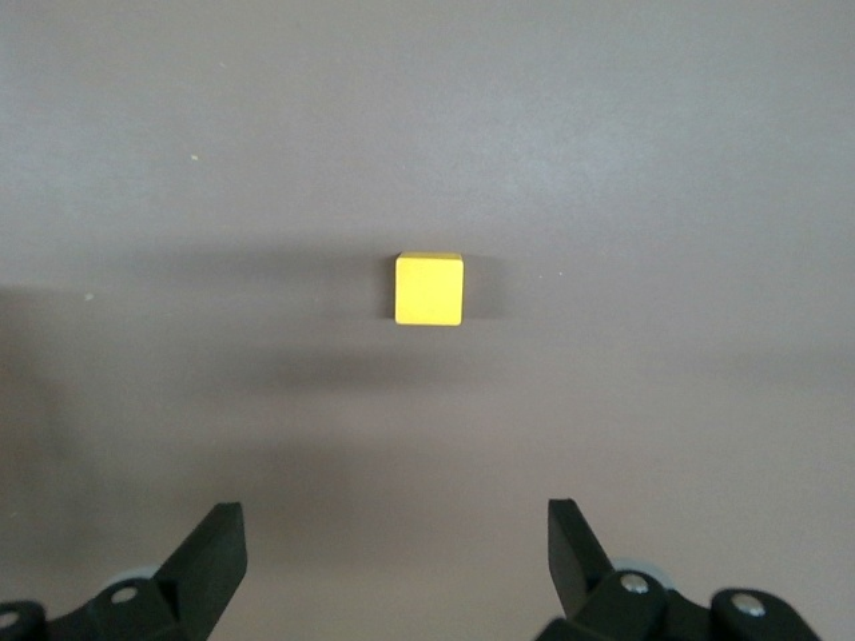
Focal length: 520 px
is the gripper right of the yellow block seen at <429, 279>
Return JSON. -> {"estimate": false}
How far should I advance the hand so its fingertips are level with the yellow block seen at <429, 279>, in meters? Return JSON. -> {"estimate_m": 0.236}
